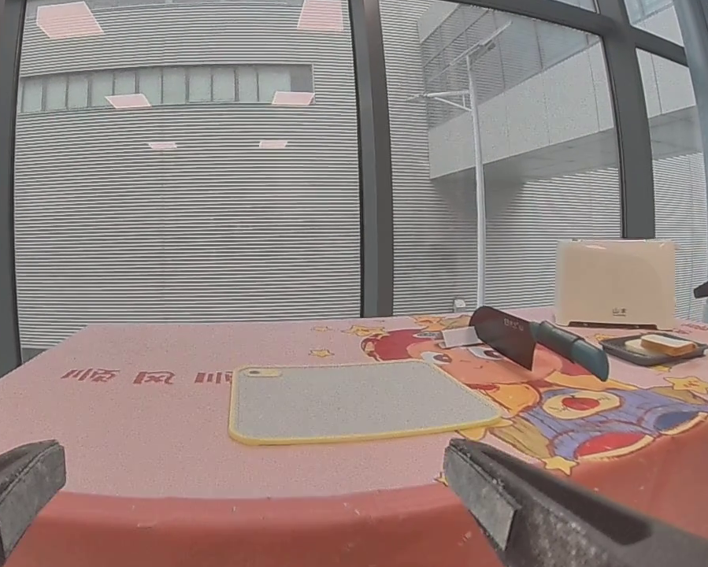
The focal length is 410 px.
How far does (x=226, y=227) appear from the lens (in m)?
1.518

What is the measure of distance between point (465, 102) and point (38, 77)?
181.5cm

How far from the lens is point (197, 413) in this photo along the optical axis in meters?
0.379

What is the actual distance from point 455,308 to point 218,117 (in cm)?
124.9

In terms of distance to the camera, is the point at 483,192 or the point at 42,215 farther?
the point at 483,192

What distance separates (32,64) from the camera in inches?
46.67

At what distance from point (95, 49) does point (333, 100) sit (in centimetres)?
100.3

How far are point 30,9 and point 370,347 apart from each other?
1.885 m

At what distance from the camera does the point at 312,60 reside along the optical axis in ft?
5.034

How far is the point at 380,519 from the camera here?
0.834 feet

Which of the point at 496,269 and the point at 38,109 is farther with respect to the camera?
the point at 496,269

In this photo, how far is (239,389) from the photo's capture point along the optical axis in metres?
0.450

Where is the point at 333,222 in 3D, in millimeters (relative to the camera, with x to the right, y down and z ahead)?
(-77, -241, 1635)

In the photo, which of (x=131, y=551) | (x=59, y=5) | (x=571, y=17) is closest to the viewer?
(x=131, y=551)

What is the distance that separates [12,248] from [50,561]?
158.3 cm

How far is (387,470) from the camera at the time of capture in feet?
1.011

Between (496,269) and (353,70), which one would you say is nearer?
(353,70)

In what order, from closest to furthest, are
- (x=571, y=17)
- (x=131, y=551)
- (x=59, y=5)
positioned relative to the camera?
1. (x=131, y=551)
2. (x=59, y=5)
3. (x=571, y=17)

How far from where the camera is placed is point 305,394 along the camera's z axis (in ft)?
1.470

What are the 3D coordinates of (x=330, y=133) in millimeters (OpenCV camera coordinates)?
(-78, -596, 1592)

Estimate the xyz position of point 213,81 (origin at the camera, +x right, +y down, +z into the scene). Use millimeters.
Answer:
(-519, -796, 1431)

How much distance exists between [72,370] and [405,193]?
4.688ft

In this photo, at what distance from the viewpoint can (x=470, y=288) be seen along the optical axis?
1.815 meters
